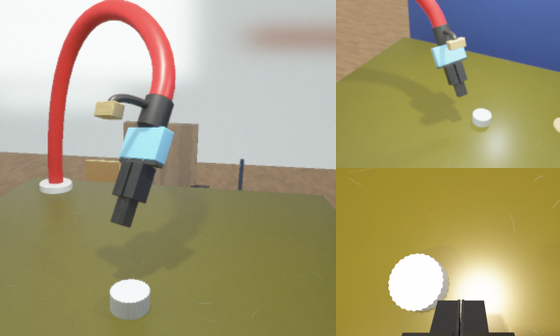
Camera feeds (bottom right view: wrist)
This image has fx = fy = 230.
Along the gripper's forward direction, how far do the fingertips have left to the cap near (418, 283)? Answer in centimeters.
8.5 centimeters
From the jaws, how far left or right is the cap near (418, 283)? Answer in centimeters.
left: 4.7 centimeters
